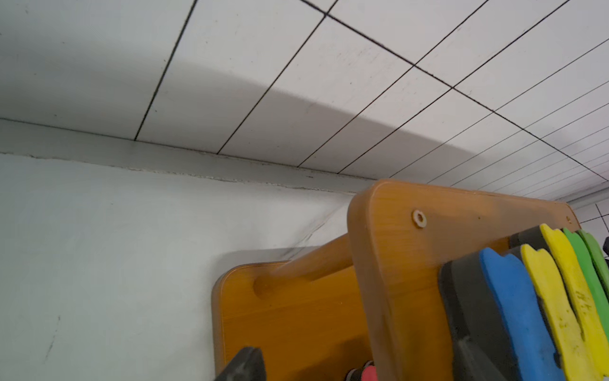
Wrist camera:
<question>Using depth, how far is the spot at (x=123, y=333) from the spot at (x=403, y=332) in cm?</question>
<answer>14.9cm</answer>
<question>Given the spot at (x=397, y=364) and the spot at (x=123, y=333), return the one farther from the camera.</question>
<answer>The spot at (x=123, y=333)</answer>
<question>whether the spot at (x=482, y=73) is farther from the viewer than the spot at (x=10, y=214)</question>
<answer>Yep</answer>
<question>How far from the camera would you say the spot at (x=403, y=332) is in cm?</question>
<answer>10.4cm</answer>
<question>Camera distance of the spot at (x=263, y=229) in cm?</question>
<answer>25.1cm</answer>
<question>What's the depth of the spot at (x=341, y=26) in this frame in cm?</question>
<answer>17.6cm</answer>
